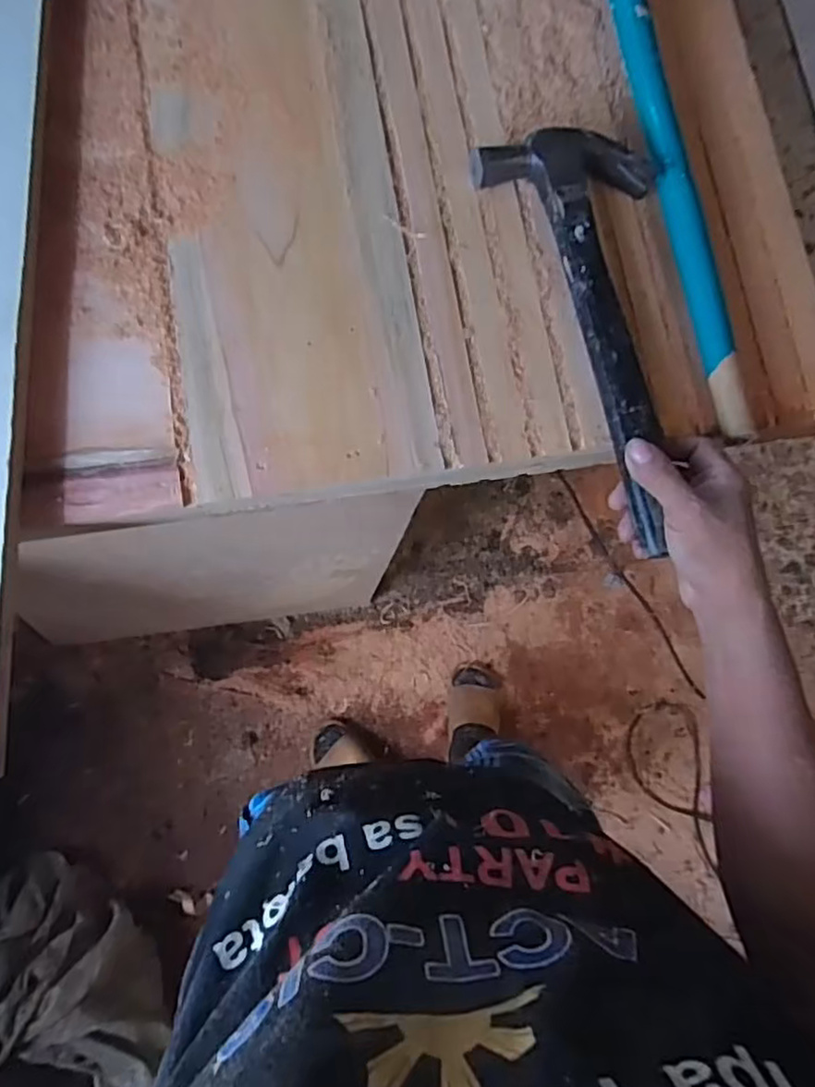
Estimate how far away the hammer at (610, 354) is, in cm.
47.6
